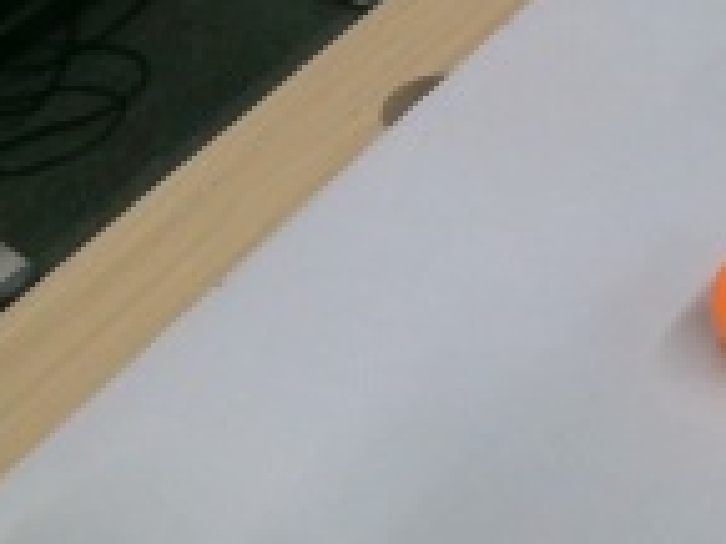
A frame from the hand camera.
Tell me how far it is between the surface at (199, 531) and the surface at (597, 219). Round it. The distance is about 20 centimetres.
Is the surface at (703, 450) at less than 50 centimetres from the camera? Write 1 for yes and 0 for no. 1
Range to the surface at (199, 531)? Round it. Its depth is about 39 centimetres.
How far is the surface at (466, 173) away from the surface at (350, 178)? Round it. It comes to 5 centimetres.
